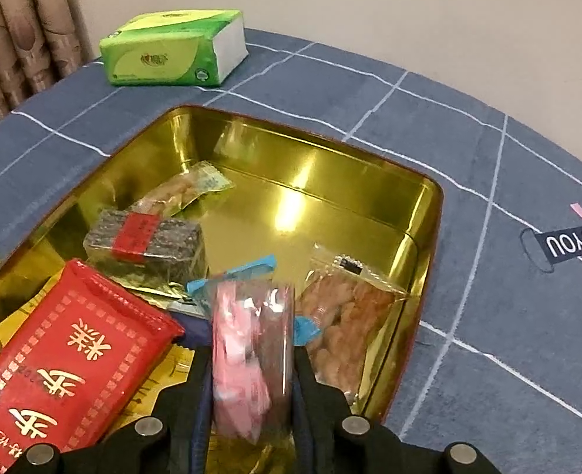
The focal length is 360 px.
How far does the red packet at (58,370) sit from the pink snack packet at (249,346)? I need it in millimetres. 77 millimetres
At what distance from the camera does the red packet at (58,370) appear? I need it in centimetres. 10.8 centimetres
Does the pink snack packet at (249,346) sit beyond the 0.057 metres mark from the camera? yep
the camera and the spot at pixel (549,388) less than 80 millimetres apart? nope
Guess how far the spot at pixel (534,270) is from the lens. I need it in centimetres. 21.3 centimetres
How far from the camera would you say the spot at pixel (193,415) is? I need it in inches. 3.0 inches
